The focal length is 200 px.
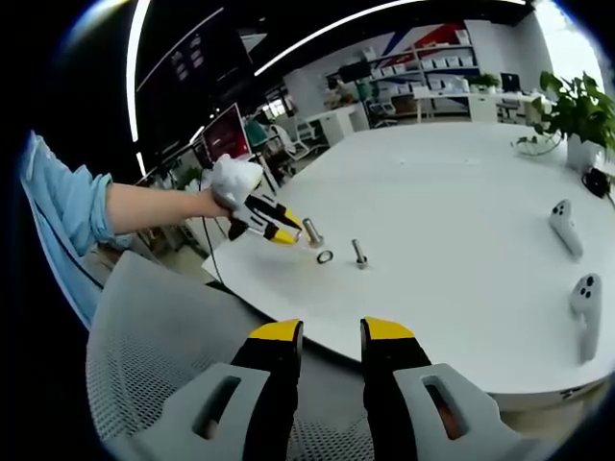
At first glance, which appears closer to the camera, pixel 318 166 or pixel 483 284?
pixel 483 284

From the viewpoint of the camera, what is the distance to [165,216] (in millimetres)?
283

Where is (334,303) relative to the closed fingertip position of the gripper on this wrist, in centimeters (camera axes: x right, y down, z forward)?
(0.9, 5.9, 18.1)

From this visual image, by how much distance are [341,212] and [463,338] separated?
395 millimetres

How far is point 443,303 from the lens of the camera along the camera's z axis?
0.231 metres

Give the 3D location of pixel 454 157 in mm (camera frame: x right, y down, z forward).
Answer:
(424, -238, 524)

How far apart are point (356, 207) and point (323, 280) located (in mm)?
222

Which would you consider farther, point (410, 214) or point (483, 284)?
point (410, 214)

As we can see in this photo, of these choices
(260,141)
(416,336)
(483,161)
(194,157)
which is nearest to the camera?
(416,336)

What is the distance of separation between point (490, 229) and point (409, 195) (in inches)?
8.61

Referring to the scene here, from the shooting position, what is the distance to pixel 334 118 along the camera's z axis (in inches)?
122.85

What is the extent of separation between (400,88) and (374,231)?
206.78 inches

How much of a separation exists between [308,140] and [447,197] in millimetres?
3499

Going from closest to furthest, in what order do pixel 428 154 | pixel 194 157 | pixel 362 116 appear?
pixel 428 154 < pixel 362 116 < pixel 194 157

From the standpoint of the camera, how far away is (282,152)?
2589mm

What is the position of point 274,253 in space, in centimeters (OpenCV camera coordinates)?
(-11.7, 5.5, 48.7)

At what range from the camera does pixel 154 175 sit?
380.5cm

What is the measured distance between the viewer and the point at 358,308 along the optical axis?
0.930ft

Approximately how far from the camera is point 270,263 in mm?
459

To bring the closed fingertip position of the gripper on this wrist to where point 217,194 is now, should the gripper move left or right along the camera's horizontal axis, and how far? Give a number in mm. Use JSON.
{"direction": "left", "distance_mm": 183}

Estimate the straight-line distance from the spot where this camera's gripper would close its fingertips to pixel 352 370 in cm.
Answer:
15.5

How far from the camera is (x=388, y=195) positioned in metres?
0.490

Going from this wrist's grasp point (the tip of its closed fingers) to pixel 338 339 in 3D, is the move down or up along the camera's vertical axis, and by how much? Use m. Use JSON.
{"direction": "down", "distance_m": 0.096}

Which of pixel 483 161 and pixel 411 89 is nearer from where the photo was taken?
pixel 483 161

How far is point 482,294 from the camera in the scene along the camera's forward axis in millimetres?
208

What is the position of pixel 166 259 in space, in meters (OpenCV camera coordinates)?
(-3.149, 0.589, 3.209)

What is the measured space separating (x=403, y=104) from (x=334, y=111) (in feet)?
7.389
